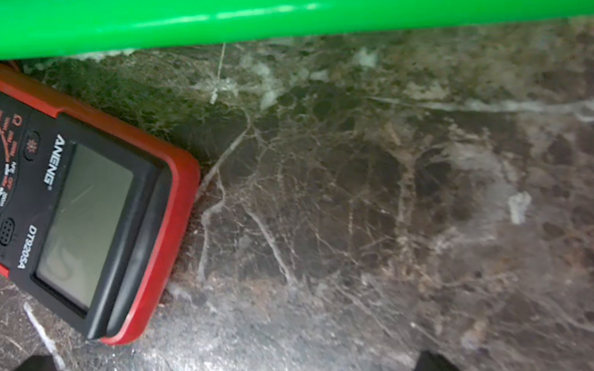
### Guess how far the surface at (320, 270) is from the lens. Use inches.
6.7in.

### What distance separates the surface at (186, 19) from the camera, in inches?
2.8in.

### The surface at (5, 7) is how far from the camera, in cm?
7.8cm.

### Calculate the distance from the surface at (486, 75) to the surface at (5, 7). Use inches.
6.3in.

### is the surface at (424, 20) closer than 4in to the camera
Yes.

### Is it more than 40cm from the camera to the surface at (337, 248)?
No.

